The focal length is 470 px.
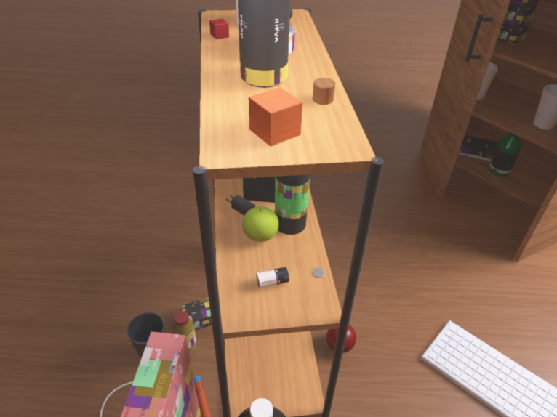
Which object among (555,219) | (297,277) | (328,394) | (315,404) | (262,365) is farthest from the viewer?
(555,219)

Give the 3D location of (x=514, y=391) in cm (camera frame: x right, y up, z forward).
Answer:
(48.9, -37.9, 96.6)

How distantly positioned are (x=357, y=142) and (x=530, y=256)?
3.174 feet

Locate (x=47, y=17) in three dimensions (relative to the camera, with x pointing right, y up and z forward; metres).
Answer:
(-1.219, 1.008, 2.484)

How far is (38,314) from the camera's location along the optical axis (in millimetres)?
1099

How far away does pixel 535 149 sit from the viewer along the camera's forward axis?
1630 mm

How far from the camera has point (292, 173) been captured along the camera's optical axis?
0.514 metres

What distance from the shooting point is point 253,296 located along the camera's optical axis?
754 mm

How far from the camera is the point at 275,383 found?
3.178 ft

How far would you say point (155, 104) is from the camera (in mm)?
1835

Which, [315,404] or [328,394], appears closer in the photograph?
[328,394]

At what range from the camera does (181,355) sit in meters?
0.724

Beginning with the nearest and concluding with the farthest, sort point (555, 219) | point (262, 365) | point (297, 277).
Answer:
point (297, 277) → point (262, 365) → point (555, 219)

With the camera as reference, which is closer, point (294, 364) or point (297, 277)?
point (297, 277)

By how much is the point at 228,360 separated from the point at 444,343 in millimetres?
482

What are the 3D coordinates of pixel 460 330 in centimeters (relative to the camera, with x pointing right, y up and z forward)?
(41.9, -28.0, 107.4)

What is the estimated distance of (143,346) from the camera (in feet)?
3.082

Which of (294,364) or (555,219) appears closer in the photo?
(294,364)

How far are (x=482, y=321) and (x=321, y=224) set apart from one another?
1.595 feet

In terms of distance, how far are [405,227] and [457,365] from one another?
44.7cm

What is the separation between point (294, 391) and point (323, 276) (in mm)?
313

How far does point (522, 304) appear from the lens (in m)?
1.154

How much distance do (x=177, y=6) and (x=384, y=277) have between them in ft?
7.047
